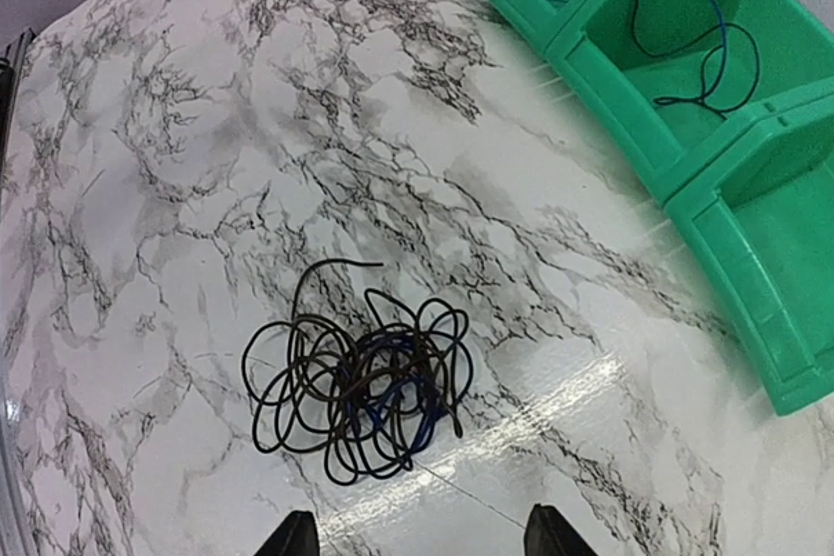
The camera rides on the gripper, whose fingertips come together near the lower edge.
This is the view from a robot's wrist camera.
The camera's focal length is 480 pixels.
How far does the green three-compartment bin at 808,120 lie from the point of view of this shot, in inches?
6.6 inches

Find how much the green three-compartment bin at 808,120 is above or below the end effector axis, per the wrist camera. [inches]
up 3.5 inches

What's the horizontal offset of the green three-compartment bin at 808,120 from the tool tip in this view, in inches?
right 7.5 inches

